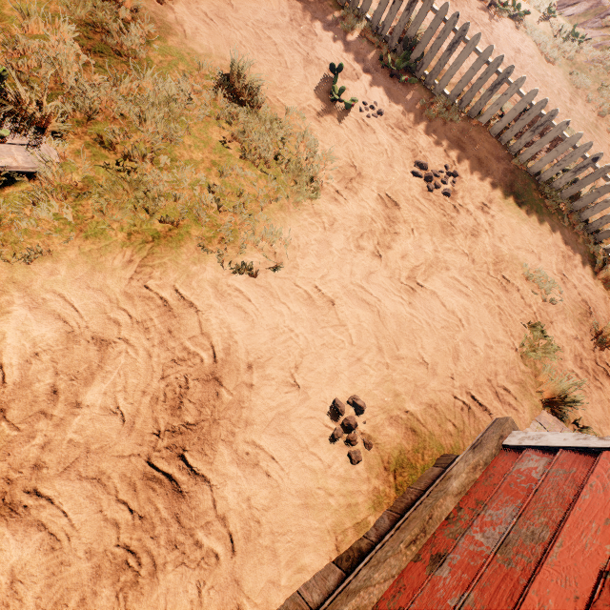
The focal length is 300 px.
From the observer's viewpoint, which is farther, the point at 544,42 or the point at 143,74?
the point at 544,42

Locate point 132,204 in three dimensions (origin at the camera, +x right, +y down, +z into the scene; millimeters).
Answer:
(-1620, -941, 2855)

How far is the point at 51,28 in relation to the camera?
3223 mm

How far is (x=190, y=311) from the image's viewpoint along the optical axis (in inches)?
107

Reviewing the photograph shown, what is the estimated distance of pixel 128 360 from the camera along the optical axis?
240cm

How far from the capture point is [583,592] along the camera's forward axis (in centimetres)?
116

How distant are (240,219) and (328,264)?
3.53 ft

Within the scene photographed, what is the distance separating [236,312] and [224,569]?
76.3 inches

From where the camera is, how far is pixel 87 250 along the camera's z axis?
8.43ft

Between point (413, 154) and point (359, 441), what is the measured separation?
4.46 meters

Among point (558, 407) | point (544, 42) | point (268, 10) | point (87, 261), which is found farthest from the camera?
point (544, 42)

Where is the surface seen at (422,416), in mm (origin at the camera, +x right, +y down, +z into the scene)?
(1122, 1068, 2908)

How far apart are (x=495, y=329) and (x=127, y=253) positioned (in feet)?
13.5

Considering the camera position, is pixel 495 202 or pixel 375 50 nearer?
pixel 495 202

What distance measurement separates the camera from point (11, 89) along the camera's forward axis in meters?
2.59

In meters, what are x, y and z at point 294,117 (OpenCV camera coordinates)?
(-0.15, -2.54, 4.13)

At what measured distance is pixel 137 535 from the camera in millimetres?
2057

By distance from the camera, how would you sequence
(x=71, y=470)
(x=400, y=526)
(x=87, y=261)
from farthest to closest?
(x=87, y=261), (x=71, y=470), (x=400, y=526)

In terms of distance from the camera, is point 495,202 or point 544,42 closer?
point 495,202

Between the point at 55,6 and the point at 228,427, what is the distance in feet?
16.0

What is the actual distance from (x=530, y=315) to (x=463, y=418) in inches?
78.6

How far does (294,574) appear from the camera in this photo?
2201mm

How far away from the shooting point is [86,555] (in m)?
1.93
